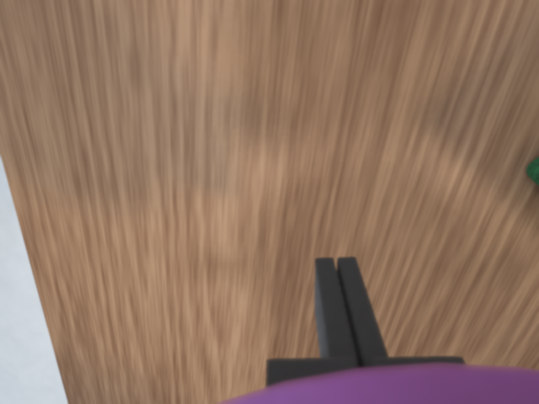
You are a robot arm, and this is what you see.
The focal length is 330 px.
> I need to point straight at the spot at pixel [258, 172]. How much left/right, how much up/down? In inches, please.
left: 0.9 in / up: 0.6 in
> What lateral and vertical jog brings the TCP onto the line toward the spot at pixel [147, 381]? In inches, please.
left: 3.3 in / down: 4.3 in
> How far ahead of your fingertips is the spot at pixel [258, 172], counting only the way the gripper faces? In inches, please.
approx. 1.6 in
> Am I, at my fingertips, closer than 4 in to the spot at pixel [63, 271]?
no
> The spot at pixel [147, 381] is how far from the camera? In inches, please.
approx. 7.1 in
